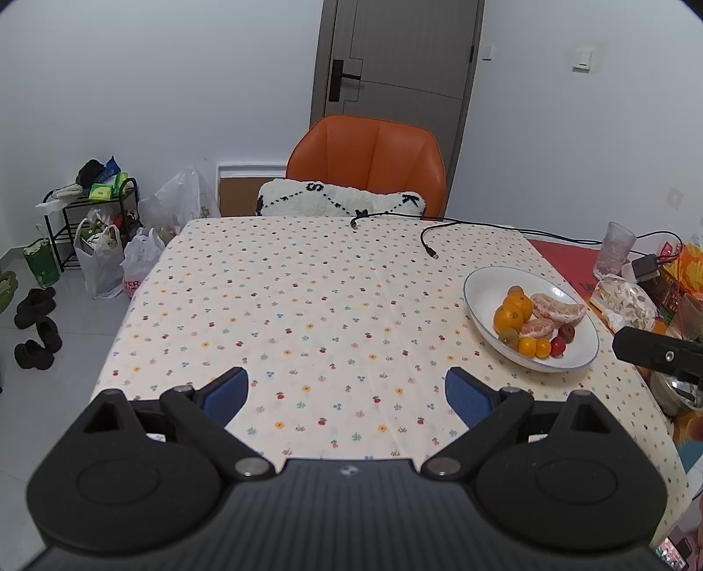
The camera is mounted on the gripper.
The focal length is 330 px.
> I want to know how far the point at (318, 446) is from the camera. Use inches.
9.7 inches.
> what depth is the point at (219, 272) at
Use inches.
16.9 inches.
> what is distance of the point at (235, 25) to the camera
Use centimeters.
114.0 centimeters.
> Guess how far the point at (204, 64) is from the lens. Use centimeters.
122.9 centimeters.
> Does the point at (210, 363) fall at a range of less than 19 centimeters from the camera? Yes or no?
No.
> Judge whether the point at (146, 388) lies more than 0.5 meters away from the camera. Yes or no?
No.
